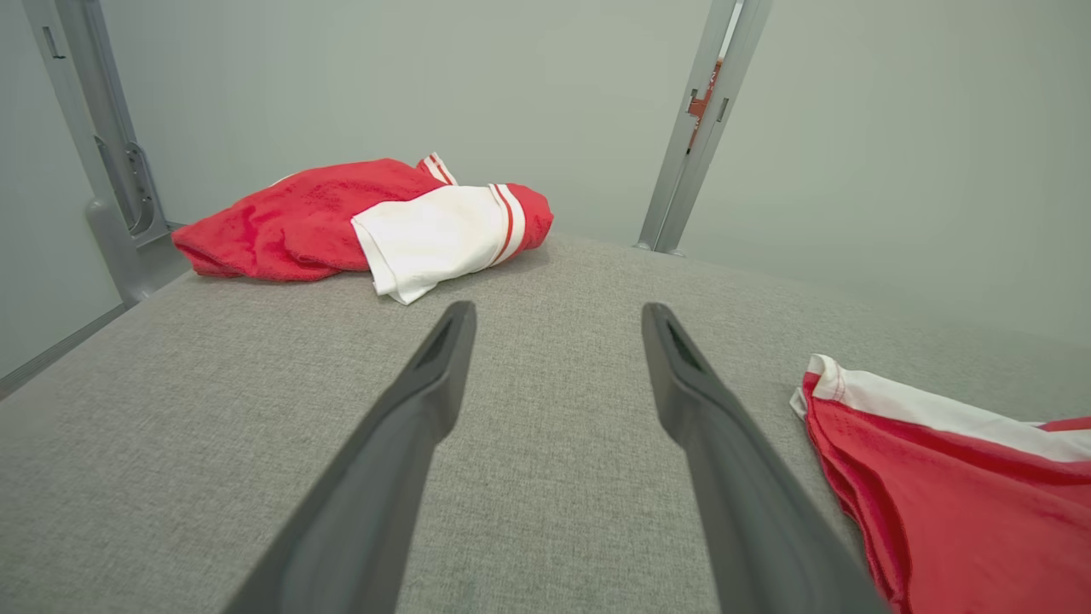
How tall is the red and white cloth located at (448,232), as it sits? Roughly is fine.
46 mm
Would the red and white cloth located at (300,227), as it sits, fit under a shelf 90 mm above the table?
yes
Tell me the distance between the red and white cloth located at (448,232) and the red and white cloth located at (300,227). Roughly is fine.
109 mm
